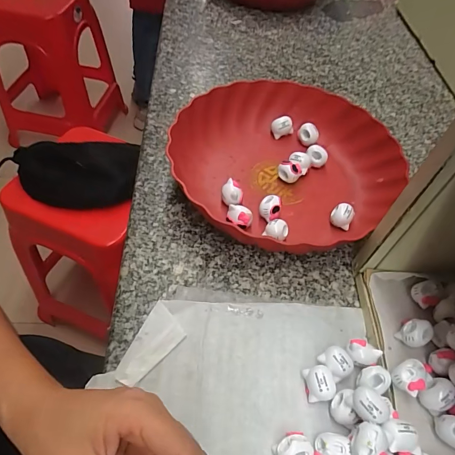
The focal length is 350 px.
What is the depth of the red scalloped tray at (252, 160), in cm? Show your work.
Opposite edges: (169, 166), (408, 166)
Physical size ≈ 25.7 cm
Size in pixels = 408 - 169 = 239 px
Distance from the camera = focal length × physical size / size in pixels = 350 × 25.7 / 239 = 37.6 cm
